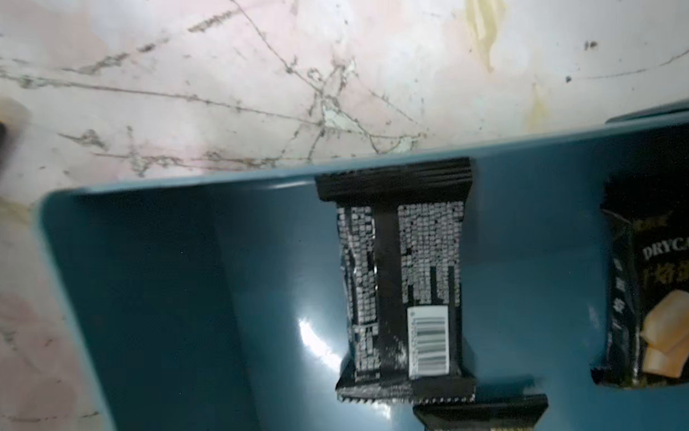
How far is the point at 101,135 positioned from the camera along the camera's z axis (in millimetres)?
147

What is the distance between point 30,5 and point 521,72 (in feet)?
0.541

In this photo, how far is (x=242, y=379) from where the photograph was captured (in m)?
0.148

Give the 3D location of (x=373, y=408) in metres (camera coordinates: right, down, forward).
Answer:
(0.013, 0.077, 0.152)

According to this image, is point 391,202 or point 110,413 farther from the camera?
point 391,202

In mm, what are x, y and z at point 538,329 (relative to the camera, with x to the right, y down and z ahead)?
(81, 44, 141)

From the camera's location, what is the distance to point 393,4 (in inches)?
5.31

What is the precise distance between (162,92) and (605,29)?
15.9 centimetres

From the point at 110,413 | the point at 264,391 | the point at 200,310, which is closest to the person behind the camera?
the point at 110,413

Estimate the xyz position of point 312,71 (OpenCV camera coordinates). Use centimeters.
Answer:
(-1.0, -4.7, 13.9)

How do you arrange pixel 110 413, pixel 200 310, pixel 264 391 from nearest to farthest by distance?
1. pixel 110 413
2. pixel 200 310
3. pixel 264 391

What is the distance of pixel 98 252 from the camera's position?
90 millimetres

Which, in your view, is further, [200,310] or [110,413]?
[200,310]

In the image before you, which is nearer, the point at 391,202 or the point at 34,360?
the point at 391,202

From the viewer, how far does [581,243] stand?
0.135 m

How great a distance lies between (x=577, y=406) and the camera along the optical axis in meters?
0.142

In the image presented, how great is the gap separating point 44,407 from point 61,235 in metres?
0.120

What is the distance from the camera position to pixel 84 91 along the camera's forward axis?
5.73 inches

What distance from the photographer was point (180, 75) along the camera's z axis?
0.143 metres

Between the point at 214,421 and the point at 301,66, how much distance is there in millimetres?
114

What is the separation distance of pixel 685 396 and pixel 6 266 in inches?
10.85

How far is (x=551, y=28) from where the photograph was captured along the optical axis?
13.1 cm

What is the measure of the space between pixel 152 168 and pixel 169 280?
0.050 m
